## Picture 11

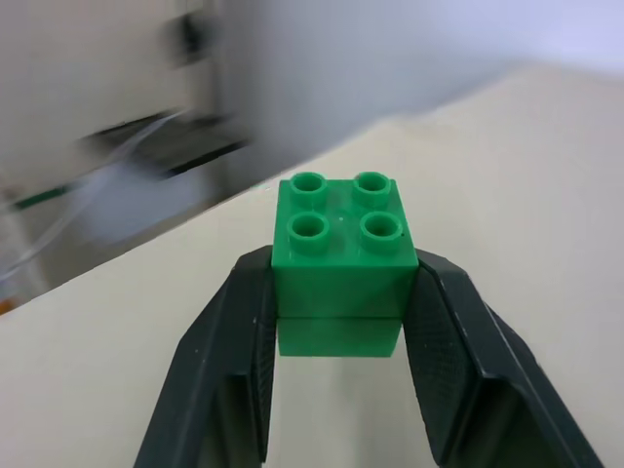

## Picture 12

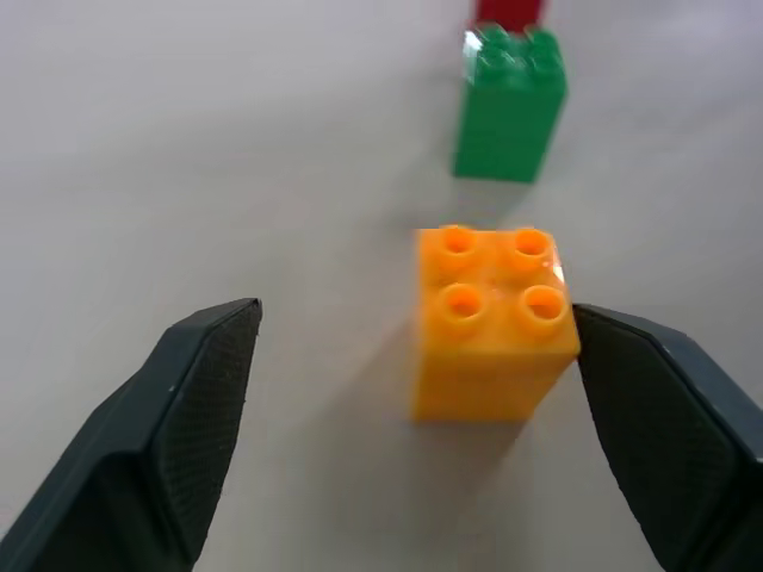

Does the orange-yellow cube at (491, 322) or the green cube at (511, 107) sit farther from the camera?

The green cube

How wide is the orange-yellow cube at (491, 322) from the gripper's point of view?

31 millimeters

